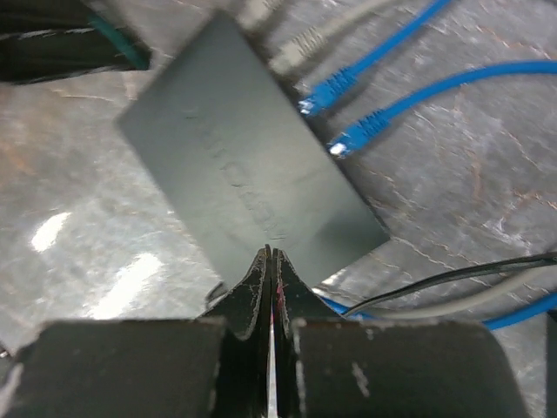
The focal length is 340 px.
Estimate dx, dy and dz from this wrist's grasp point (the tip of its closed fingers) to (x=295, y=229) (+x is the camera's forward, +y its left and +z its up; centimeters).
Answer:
(4.8, -1.3, 0.9)

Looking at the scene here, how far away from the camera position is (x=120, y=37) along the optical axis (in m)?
0.175

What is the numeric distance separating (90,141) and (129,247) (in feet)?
0.287

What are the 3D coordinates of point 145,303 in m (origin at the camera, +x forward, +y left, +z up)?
(0.280, 0.108, -0.077)

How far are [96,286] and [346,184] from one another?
23.5 cm

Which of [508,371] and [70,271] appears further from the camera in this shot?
[70,271]

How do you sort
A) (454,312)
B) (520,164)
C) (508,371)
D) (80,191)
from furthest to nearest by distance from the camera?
1. (80,191)
2. (454,312)
3. (520,164)
4. (508,371)

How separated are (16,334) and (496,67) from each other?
1.484ft

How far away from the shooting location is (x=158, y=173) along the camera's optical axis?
21.8 centimetres

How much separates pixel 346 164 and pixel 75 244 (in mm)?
235

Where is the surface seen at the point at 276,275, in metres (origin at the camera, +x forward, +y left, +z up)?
(0.110, 0.000, -0.021)

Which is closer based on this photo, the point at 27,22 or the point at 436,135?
the point at 27,22

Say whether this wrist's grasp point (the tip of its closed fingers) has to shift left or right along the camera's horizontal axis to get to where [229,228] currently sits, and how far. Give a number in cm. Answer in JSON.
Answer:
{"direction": "left", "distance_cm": 2.7}

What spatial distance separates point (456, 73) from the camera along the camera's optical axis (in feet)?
0.605

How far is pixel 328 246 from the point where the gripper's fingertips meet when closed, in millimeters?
53

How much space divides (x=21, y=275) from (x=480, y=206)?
38.1cm

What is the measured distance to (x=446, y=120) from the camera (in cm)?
19.1

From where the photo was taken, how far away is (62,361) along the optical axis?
1.26 inches

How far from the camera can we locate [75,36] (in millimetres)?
164

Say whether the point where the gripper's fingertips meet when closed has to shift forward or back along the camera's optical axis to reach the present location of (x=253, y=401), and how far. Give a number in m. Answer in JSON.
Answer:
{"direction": "back", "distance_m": 0.084}

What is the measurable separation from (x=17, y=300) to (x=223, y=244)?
249 mm

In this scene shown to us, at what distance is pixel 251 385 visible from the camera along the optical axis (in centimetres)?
5.9

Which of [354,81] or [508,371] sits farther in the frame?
[354,81]

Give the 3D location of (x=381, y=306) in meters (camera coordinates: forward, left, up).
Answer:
(0.225, -0.069, -0.064)

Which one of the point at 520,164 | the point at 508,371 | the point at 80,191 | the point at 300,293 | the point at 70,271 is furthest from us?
the point at 70,271

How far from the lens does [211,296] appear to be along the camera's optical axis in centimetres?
25.6

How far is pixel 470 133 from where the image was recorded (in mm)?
189
